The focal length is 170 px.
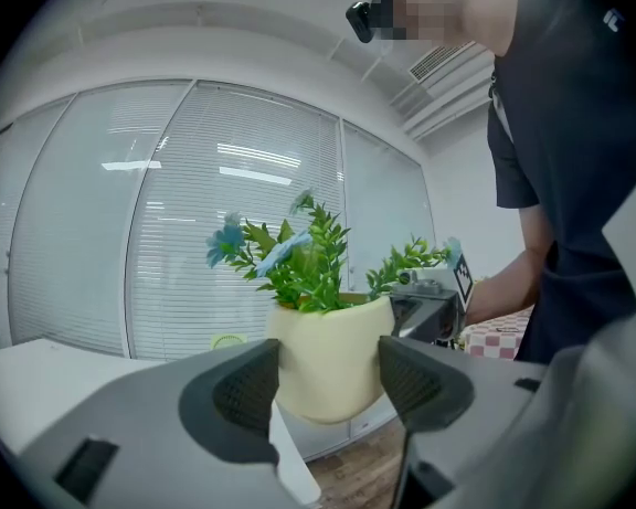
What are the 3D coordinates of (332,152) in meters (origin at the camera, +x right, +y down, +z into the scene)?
(0.080, -0.589, 0.877)

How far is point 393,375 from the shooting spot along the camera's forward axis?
6.9 cm

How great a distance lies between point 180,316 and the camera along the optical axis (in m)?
0.536

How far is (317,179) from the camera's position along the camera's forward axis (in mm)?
809

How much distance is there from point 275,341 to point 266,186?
75.1 cm

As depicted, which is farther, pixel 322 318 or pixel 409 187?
pixel 409 187

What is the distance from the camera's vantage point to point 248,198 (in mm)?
680

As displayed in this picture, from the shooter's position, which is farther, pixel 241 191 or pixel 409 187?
pixel 409 187

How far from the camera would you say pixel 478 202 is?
2.989 ft

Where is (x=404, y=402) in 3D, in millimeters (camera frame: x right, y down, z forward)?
(41, 72, 57)

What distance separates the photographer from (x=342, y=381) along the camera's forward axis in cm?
7.6

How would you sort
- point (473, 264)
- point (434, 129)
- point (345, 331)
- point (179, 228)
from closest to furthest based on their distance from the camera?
point (345, 331)
point (179, 228)
point (473, 264)
point (434, 129)

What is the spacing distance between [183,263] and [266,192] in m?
0.455

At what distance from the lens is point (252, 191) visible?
689 mm

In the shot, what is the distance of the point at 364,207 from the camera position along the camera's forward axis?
0.886 m

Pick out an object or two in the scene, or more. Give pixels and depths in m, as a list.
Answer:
- pot (328, 354): 0.077 m

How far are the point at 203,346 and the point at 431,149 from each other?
2.209 m

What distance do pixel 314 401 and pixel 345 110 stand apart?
1.421 metres
